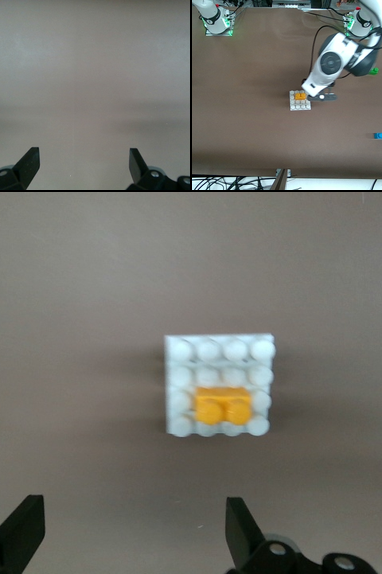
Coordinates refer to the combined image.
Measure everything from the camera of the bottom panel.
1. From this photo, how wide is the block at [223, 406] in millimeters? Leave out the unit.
42
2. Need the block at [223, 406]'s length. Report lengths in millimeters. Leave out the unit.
67
